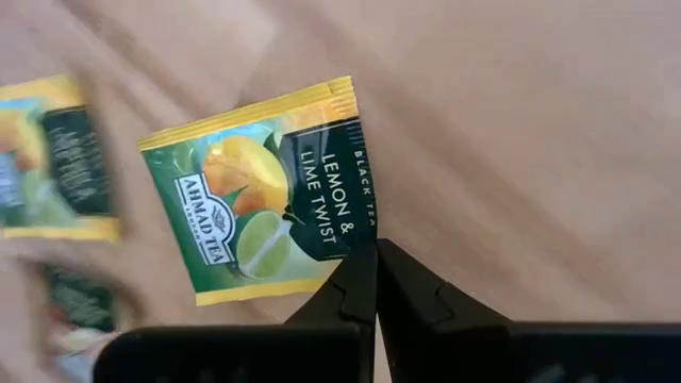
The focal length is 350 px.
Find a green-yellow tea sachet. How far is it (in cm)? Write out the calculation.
Location: (261, 173)
Edge pixels: (243, 107), (298, 291)
Size in the image = √((298 - 243)² + (291 - 107)²) = 192 px
Real size ≈ 6.6 cm
Distance from the camera = focal length × real size / size in the image = 350 × 6.6 / 192 = 12.0 cm
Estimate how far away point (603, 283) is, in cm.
9.6
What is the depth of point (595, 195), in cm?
9.1
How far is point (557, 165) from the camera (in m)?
0.091
